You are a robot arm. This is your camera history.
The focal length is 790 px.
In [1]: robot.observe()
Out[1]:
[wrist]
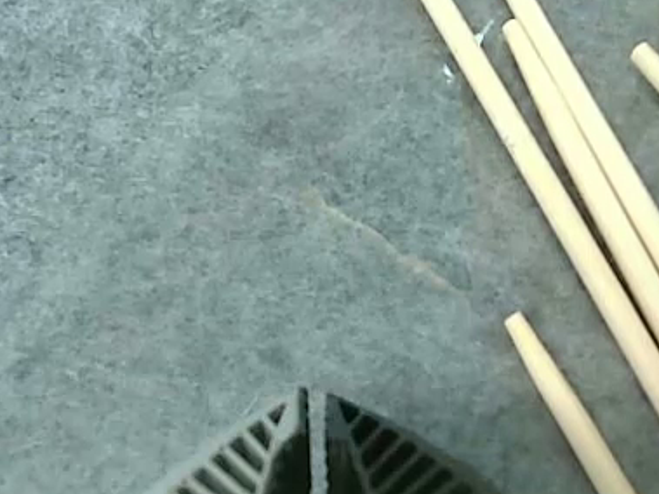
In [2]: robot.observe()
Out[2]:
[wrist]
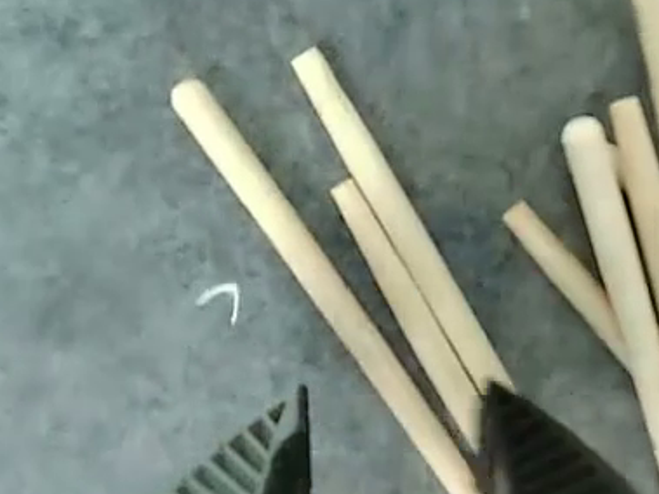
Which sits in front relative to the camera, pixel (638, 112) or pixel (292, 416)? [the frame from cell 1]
That would be pixel (292, 416).
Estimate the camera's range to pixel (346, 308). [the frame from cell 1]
The camera is 5.2 inches from pixel (346, 308).
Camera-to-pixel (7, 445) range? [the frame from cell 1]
About 5.2 inches from the camera.
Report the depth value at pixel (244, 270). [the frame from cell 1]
5.3 inches from the camera.
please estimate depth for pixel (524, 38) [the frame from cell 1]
Close to 5.6 inches.
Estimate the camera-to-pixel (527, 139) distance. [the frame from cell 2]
4.3 inches or so.
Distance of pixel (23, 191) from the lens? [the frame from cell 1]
About 5.6 inches from the camera.
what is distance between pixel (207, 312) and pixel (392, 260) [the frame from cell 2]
1.2 inches
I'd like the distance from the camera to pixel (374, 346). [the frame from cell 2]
4.7 inches or so.
